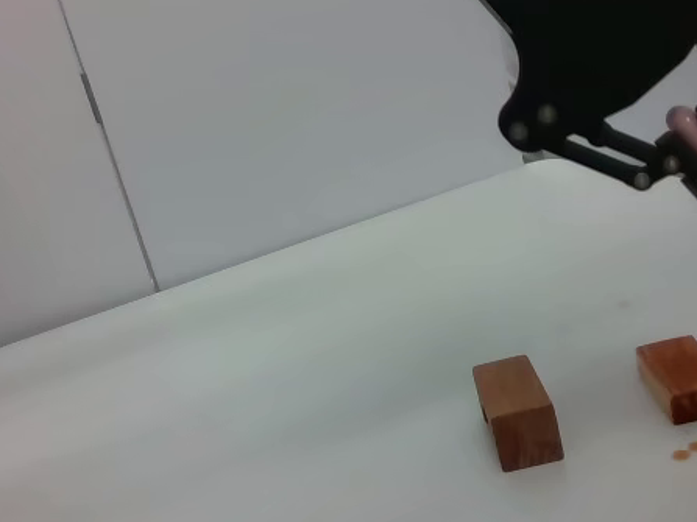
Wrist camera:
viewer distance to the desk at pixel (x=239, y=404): 586 millimeters
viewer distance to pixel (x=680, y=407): 435 millimeters
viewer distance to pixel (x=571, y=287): 637 millimeters
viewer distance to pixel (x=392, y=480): 455 millimeters
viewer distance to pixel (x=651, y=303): 581 millimeters
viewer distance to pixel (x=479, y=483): 433 millimeters
